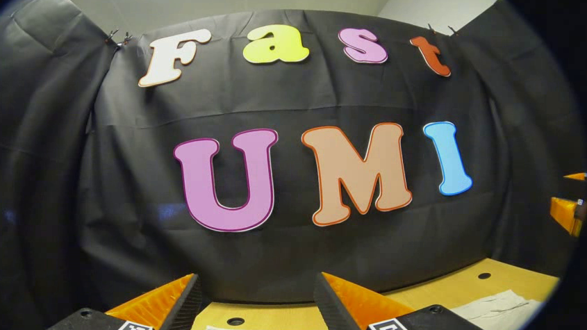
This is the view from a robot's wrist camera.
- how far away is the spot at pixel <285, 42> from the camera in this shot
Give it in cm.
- Looks like 72 cm.
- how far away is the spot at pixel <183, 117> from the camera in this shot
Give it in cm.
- Looks like 63 cm.
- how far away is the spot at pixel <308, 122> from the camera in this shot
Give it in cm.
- Looks like 67 cm.
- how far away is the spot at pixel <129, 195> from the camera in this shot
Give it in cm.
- Looks like 58 cm.
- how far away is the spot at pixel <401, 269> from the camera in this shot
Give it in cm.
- Looks like 62 cm.
